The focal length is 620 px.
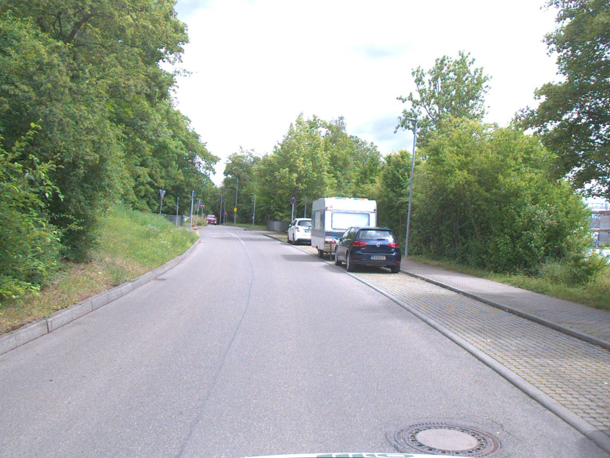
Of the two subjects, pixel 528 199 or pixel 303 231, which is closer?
pixel 528 199

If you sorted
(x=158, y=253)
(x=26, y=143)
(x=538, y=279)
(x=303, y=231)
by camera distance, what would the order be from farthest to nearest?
(x=303, y=231) > (x=158, y=253) > (x=538, y=279) > (x=26, y=143)

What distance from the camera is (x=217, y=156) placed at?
224ft

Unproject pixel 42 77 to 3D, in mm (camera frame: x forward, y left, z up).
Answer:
(9285, 3881, 2137)

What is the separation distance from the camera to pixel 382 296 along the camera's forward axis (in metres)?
13.5

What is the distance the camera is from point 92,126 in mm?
10365

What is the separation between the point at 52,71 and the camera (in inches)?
364

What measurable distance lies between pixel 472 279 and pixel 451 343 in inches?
385

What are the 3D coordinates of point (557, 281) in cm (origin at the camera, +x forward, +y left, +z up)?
(1693, -707, -139)

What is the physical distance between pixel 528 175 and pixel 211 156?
5265 cm

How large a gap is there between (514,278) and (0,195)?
43.1ft

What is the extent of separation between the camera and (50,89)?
8929 mm

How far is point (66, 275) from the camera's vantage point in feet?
35.4

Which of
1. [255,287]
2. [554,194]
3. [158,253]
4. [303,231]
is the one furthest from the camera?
[303,231]

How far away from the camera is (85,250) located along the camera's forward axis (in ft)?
46.0

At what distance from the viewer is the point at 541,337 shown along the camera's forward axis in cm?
875

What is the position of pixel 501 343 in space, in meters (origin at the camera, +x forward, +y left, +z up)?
(8.23, -2.66, -1.47)

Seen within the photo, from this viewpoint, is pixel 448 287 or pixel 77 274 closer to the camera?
pixel 77 274

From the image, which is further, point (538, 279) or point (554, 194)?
point (554, 194)

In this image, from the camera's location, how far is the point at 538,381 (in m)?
6.03

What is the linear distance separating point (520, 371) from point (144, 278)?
34.5 ft

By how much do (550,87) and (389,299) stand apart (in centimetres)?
570

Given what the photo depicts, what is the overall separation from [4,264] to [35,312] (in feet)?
2.48
